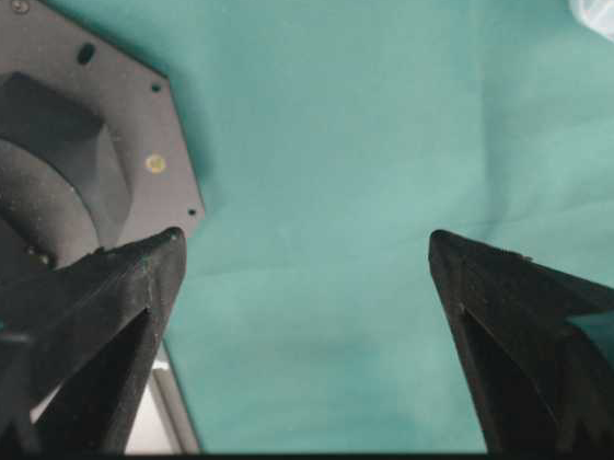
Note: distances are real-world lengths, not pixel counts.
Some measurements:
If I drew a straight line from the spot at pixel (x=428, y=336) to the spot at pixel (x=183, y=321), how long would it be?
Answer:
6.9 inches
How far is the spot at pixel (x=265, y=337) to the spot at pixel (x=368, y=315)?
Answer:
2.9 inches
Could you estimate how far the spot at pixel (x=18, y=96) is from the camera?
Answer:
15.1 inches
